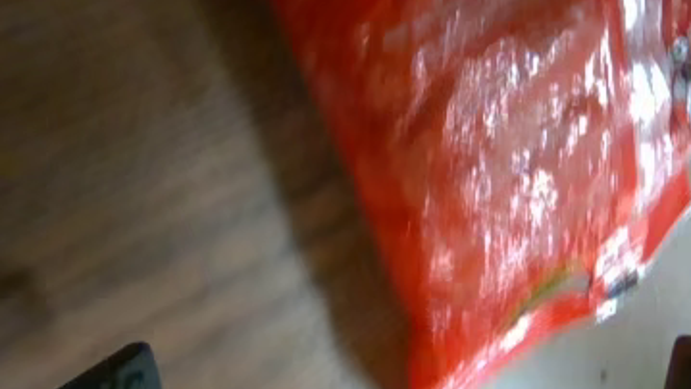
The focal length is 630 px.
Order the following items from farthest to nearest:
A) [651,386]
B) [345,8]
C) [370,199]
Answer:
1. [651,386]
2. [370,199]
3. [345,8]

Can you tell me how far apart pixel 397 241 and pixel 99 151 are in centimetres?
5.3

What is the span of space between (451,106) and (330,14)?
27mm

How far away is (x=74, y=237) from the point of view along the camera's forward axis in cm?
10.6

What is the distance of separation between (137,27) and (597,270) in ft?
0.370

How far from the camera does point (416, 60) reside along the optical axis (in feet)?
0.327

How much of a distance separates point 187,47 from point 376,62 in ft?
0.106

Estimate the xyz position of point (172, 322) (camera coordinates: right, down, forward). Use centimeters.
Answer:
(-3.1, 2.3, 12.0)

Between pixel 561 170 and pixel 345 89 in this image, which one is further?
pixel 561 170

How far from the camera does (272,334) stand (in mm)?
133

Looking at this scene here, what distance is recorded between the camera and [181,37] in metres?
0.105

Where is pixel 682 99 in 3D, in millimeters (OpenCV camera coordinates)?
(78, -22, 137)

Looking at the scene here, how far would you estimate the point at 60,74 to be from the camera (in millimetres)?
98

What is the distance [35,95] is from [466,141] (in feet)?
0.226

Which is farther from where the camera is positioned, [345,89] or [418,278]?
[418,278]

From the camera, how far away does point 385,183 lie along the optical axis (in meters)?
0.110

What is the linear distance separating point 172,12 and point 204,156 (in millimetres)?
25

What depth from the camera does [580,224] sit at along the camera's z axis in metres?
0.132

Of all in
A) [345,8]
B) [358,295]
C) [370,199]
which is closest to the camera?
[345,8]

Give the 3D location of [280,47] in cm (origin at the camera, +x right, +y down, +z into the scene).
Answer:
(-1.2, -2.7, 11.5)

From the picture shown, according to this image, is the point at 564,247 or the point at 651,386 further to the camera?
the point at 651,386

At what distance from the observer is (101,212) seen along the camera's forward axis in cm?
10.7

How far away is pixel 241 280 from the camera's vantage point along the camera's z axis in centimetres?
12.5
